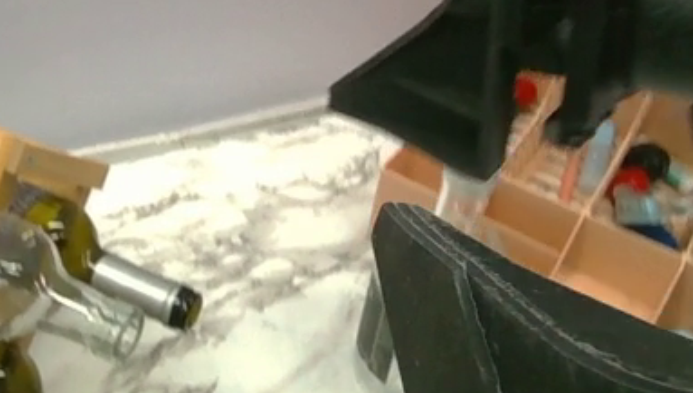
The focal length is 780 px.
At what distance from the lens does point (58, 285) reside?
1.308ft

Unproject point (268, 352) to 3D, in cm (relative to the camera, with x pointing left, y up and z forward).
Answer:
(6.7, -12.9, 66.5)

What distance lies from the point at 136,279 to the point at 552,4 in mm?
317

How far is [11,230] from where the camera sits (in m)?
0.406

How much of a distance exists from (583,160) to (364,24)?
0.917ft

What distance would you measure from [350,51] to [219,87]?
0.547 feet

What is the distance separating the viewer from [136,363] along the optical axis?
63.3 centimetres

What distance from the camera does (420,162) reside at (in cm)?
77.8

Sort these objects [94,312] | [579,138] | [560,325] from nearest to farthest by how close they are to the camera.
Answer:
[560,325], [579,138], [94,312]

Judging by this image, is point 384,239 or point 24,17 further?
point 24,17

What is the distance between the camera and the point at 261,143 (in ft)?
2.850

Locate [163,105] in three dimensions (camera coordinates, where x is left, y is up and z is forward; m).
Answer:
(0.201, 0.099, 0.841)

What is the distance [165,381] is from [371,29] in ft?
1.599

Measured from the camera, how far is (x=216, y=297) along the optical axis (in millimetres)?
699

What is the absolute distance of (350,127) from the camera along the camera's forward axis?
0.914 metres

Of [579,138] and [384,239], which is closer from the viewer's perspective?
[384,239]

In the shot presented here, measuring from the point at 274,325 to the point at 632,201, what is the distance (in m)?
0.375

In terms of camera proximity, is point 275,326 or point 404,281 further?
point 275,326

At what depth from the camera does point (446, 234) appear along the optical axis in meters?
0.128

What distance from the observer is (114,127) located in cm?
82.4

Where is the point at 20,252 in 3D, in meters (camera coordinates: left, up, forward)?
(0.174, -0.031, 0.401)

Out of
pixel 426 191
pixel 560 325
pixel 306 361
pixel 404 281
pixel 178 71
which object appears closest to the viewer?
pixel 560 325

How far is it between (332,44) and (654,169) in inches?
14.13
